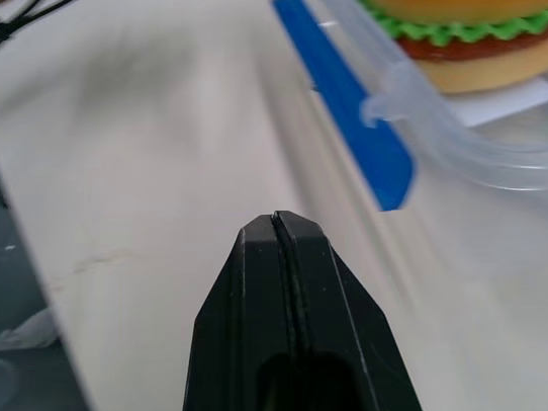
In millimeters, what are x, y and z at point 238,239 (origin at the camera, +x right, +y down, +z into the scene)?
(-7, 7, 79)

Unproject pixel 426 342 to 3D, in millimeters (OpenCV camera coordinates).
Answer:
(60, 54, 160)

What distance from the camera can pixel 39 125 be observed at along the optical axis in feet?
1.072

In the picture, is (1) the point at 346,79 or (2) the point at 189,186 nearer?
(1) the point at 346,79

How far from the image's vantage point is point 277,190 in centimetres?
22.4

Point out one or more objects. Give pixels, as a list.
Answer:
- blue strip [344, 102]

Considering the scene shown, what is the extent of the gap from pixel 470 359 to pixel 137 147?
0.765 feet

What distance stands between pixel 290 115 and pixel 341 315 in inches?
8.25

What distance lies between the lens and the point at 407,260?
0.594 ft

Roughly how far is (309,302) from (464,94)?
187mm

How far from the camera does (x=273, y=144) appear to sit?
24.7 centimetres

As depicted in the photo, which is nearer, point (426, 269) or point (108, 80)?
point (426, 269)

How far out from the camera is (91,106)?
0.323 metres

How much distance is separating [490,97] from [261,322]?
19.6 centimetres

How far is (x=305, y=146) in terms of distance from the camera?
240 mm

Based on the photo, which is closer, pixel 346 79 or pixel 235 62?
pixel 346 79

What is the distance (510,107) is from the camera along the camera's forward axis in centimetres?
20.2

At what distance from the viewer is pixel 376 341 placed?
0.200ft
